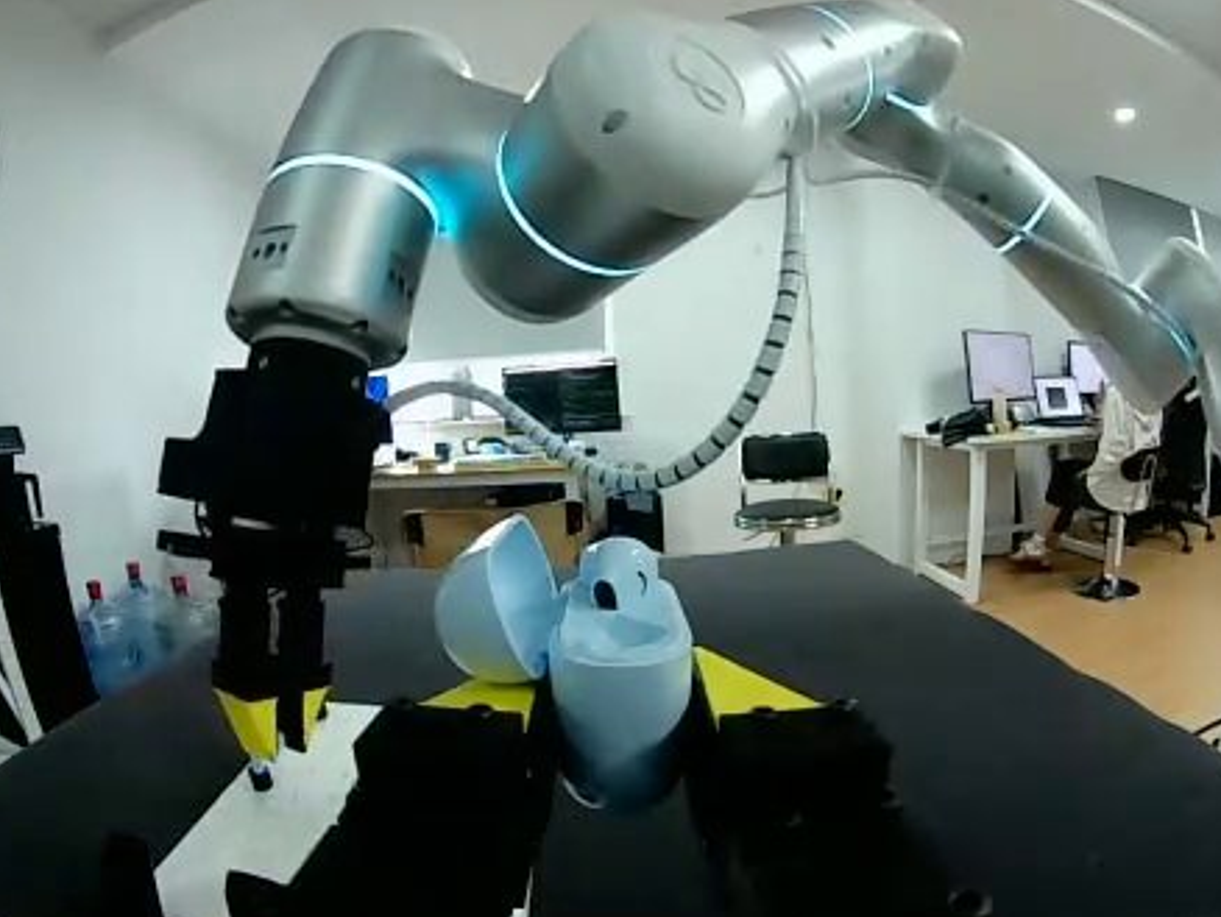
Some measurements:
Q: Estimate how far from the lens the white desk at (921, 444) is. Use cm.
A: approx. 247.7 centimetres
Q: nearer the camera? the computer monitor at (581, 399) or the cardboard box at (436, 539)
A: the cardboard box
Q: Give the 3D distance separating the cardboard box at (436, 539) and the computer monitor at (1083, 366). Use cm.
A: approx. 322.9 centimetres
